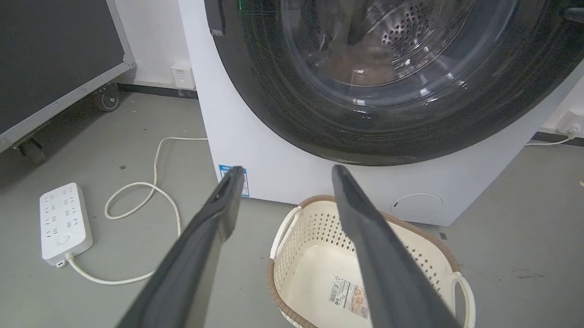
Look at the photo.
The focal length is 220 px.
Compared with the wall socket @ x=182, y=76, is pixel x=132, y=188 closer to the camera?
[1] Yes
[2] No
[1] Yes
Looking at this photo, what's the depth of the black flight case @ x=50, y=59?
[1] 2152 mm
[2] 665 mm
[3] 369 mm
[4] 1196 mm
[2] 665 mm
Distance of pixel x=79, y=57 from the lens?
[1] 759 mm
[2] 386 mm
[1] 759 mm
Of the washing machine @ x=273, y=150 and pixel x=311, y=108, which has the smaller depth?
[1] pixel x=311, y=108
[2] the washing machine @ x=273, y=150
[1] pixel x=311, y=108
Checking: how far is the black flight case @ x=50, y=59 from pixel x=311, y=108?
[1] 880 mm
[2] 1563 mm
[1] 880 mm
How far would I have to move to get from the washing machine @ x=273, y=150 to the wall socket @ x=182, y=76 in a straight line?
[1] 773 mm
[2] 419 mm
[1] 773 mm
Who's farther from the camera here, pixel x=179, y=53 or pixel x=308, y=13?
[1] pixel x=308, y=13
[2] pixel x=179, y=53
[2] pixel x=179, y=53
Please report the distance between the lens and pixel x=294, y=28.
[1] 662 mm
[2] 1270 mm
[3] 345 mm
[3] 345 mm
